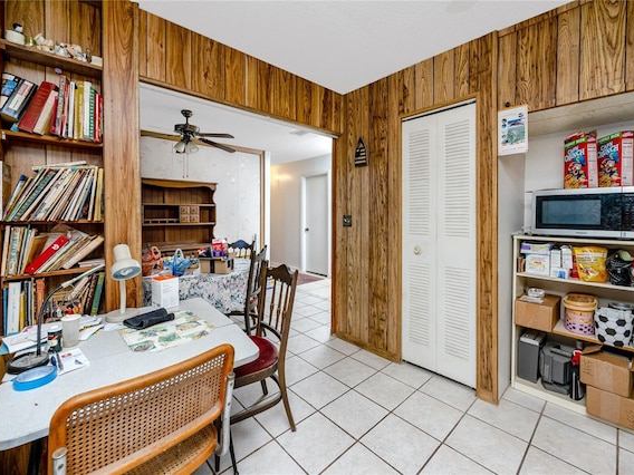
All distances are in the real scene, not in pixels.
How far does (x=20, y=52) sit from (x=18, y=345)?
142 centimetres

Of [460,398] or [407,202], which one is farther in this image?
[407,202]

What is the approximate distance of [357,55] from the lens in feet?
7.42

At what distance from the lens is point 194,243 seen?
5228 millimetres

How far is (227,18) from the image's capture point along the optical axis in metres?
1.88

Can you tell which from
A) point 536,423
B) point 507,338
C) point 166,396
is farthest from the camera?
point 507,338

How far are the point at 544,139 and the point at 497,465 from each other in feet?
7.76

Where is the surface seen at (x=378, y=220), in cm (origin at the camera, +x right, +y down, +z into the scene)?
(59, -16, 272)

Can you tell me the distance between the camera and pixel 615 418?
1.71m

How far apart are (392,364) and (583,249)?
1.69m

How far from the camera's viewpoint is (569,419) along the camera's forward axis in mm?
1828

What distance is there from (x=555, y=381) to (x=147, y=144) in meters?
5.74

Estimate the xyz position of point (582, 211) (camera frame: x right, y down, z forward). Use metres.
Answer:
(1.78, -0.18, 1.89)

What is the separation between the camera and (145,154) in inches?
183

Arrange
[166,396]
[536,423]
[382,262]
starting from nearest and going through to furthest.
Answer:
[166,396], [536,423], [382,262]

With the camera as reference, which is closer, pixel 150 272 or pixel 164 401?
pixel 164 401

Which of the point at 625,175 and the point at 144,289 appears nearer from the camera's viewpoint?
the point at 625,175

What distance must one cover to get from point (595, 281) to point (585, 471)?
43.2 inches

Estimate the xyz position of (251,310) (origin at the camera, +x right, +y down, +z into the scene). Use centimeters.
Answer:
(-65, 74, 292)

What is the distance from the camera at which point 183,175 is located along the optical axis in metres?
5.02

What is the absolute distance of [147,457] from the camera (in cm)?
85

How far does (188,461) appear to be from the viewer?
3.35ft

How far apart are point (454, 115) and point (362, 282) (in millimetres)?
1675
